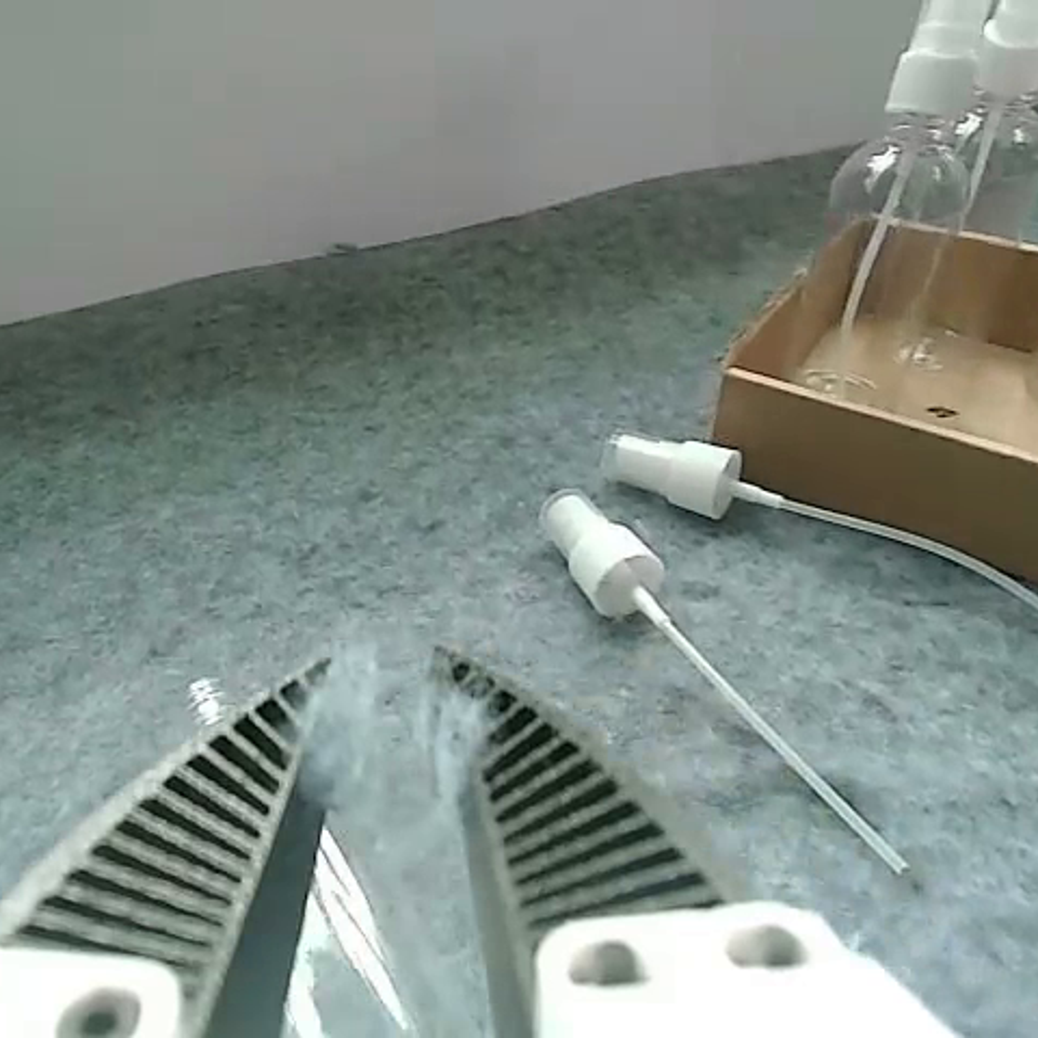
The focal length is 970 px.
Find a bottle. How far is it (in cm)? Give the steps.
Location: (907, 178)
Edges: (831, 184), (965, 208)
Span in pixels = sqrt((965 - 831)^2 + (208 - 184)^2) = 136 px
True span ≈ 4.3 cm
Distance = focal length * true span / span in pixels = 970 * 4.3 / 136 = 30.7 cm
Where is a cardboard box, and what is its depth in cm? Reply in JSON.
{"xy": [974, 463], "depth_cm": 28.2}
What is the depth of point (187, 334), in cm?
42.9
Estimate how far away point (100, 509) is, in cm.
33.6
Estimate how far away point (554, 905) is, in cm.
8.9
